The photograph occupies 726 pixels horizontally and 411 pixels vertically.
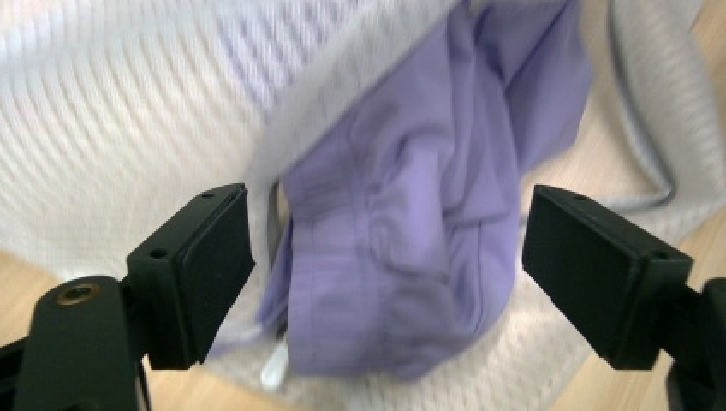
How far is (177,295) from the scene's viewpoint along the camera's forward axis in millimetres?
66

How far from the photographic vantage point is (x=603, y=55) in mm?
224

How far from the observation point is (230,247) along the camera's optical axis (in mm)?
87

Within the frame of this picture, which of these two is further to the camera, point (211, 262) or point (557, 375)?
point (557, 375)

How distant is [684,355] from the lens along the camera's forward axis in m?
0.06

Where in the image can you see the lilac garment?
(403,249)

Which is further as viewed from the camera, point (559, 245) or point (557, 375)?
point (557, 375)

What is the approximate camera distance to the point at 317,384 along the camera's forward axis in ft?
0.52

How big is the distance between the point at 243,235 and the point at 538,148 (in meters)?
0.16

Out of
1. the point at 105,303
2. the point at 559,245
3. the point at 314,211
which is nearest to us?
the point at 105,303

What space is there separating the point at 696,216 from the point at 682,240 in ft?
0.05

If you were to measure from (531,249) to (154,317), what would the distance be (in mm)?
90

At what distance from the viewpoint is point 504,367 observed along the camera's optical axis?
0.16 m

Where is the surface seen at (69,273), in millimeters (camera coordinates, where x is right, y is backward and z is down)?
(-140, -175, 32)

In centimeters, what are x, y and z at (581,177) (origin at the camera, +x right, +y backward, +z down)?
(11.9, -20.1, -1.6)

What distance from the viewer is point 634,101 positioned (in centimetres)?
21.2

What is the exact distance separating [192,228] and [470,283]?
0.12 meters

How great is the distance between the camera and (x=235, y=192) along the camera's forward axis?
0.10 metres
